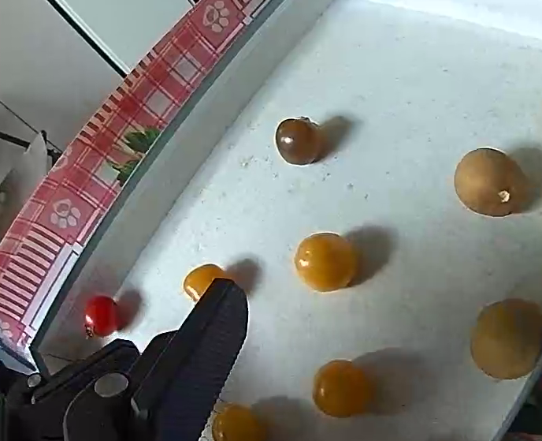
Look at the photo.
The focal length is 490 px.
Given point <95, 140> and point <523, 84>, the farther one from the lens is point <95, 140>.
From the viewpoint, point <67, 82> is farther than point <165, 53> by approximately 97.5 cm.
The camera is separated from point <50, 19> by 112.7 cm.
